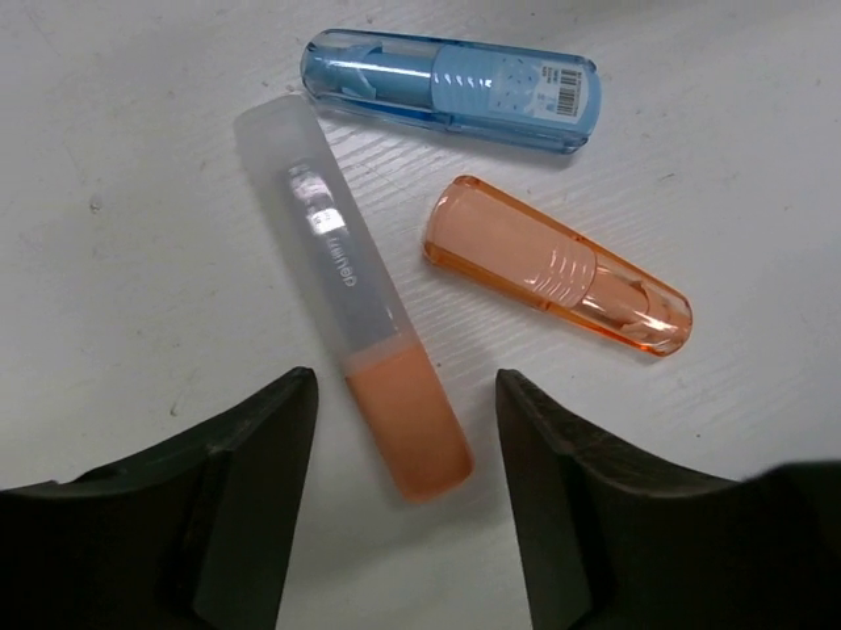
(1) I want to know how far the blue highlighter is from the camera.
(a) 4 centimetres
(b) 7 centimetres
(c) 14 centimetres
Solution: c
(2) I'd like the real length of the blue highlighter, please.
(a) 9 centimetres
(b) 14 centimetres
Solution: a
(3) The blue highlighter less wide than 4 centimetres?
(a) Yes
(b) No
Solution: a
